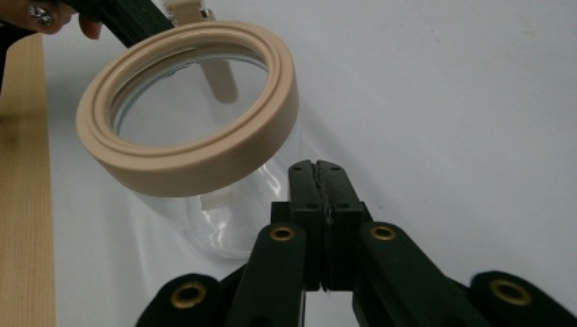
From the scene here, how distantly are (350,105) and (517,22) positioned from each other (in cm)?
16.9

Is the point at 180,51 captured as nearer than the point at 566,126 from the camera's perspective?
Yes

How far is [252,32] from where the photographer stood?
118mm

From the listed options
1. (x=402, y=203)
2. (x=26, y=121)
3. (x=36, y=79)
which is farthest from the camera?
(x=36, y=79)

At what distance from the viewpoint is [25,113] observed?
0.283 meters

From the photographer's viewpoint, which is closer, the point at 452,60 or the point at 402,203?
the point at 402,203

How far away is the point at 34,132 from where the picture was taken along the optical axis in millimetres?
265

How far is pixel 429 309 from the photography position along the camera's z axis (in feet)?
0.158

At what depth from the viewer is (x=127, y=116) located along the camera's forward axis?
12.1 centimetres

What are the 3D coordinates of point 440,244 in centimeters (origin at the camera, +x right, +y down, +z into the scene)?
(8.0, 4.2, 15.4)

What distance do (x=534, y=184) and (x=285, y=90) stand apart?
161 mm

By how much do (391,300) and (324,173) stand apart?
5.0 cm

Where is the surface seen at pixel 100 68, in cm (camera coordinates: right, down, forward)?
(-17.9, -9.1, 28.1)

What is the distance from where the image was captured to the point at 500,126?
19.1 centimetres

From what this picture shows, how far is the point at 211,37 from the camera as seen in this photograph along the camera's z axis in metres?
0.126

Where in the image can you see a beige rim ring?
(196,157)

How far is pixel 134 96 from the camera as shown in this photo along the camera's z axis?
12.2 cm

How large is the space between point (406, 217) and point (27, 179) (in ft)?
0.930
